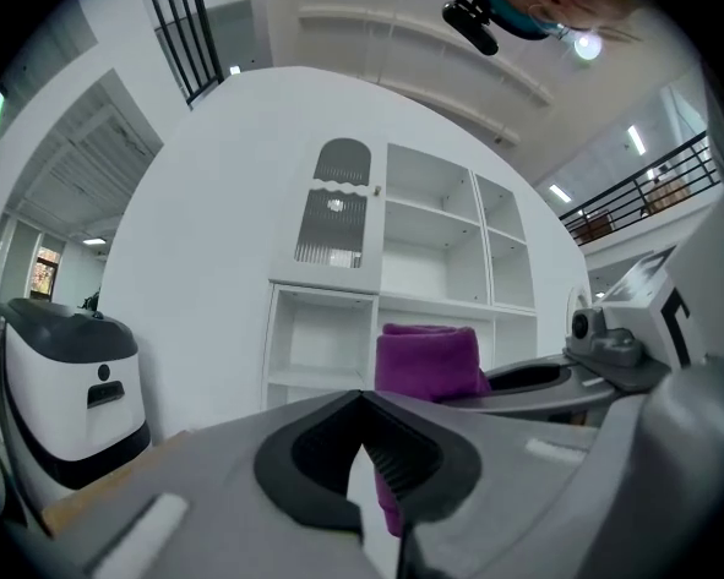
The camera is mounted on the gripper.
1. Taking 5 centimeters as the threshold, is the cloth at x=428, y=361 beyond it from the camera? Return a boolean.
true
